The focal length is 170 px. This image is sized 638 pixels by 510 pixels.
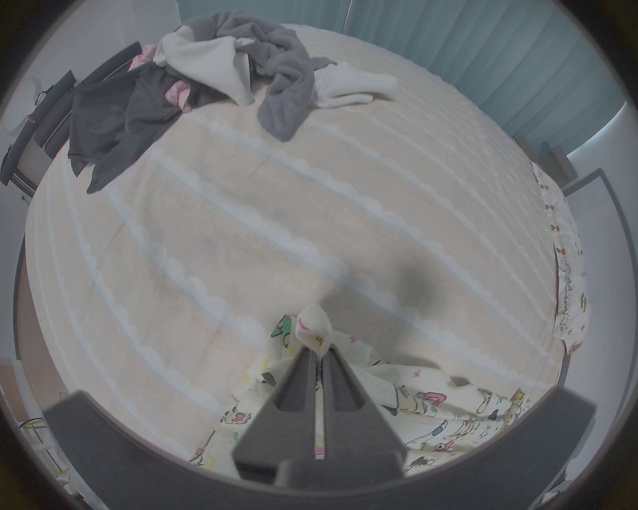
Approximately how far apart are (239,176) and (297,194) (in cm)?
6.3

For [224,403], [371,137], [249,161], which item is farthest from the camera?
[371,137]

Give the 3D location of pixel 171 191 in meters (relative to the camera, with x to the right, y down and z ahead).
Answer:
(-0.154, -0.067, 0.142)

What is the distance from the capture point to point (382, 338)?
134 millimetres

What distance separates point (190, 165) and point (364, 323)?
24.1cm

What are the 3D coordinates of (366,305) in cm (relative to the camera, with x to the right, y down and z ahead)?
(4.1, 4.3, 13.9)

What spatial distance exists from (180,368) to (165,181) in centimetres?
18.9

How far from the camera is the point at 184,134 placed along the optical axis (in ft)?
0.532

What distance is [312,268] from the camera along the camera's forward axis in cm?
14.1

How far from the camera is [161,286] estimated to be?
0.387ft

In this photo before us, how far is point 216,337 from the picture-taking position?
0.116 metres

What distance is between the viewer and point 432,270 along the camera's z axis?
6.24 inches

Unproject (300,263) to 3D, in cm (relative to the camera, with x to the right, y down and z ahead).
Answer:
(-1.5, 0.7, 14.0)

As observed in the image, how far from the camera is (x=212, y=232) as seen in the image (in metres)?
0.138

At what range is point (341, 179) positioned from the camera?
6.67 inches

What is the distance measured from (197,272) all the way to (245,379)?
0.311 feet

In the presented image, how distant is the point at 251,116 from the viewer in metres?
0.182

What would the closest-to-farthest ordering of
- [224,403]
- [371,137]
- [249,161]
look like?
1. [224,403]
2. [249,161]
3. [371,137]

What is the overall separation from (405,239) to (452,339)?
0.120 metres

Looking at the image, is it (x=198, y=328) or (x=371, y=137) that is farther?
(x=371, y=137)

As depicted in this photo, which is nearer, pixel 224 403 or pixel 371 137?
pixel 224 403

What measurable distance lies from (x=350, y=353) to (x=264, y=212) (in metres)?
0.135

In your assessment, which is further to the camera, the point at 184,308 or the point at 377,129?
the point at 377,129
